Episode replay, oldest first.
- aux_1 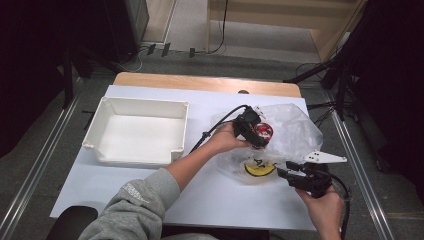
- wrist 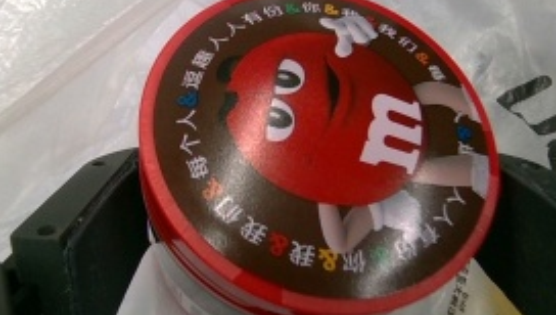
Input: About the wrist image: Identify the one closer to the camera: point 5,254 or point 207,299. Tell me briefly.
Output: Closer: point 207,299
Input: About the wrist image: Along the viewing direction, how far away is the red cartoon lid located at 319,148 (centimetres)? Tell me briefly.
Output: Somewhere near 7.2 cm.
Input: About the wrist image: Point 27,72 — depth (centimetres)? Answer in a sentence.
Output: The camera is 15.3 cm from point 27,72.
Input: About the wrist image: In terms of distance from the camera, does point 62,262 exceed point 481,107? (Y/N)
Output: N
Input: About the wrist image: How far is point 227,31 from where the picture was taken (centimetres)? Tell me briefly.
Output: Roughly 8.0 cm.
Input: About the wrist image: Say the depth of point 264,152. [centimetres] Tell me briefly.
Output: Roughly 7.0 cm.
